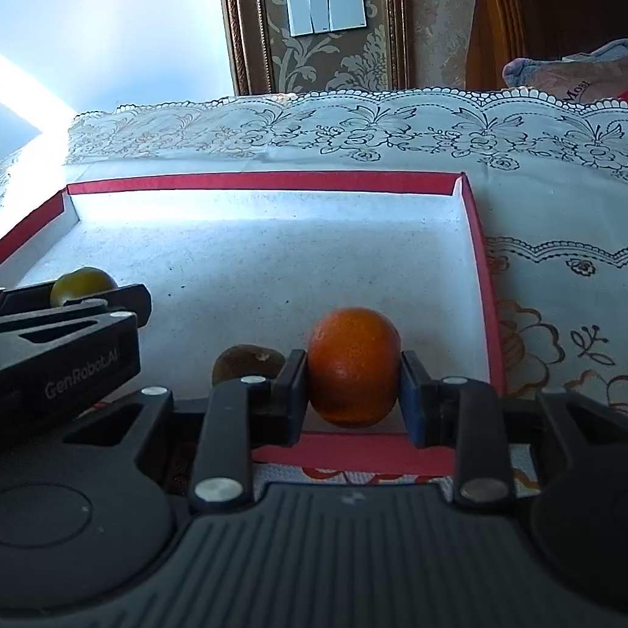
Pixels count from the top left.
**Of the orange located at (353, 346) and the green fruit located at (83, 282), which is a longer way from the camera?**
When the orange located at (353, 346) and the green fruit located at (83, 282) are compared by camera distance, the farther is the green fruit.

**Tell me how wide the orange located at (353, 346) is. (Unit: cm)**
From the image, the width of the orange located at (353, 346) is estimated at 2.6cm.

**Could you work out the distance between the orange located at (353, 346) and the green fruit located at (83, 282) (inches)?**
A string stretched from the orange located at (353, 346) to the green fruit located at (83, 282) would measure 4.7in.

